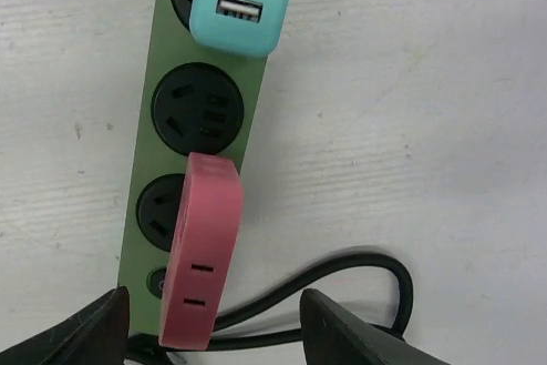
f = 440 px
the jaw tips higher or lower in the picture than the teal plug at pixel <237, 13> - lower
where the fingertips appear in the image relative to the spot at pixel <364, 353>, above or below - above
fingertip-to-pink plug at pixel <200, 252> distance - 1.8 centimetres
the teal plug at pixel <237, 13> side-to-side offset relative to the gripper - right by 0.7 centimetres
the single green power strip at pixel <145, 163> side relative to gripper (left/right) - left
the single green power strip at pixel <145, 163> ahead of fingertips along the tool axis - 6.0 centimetres
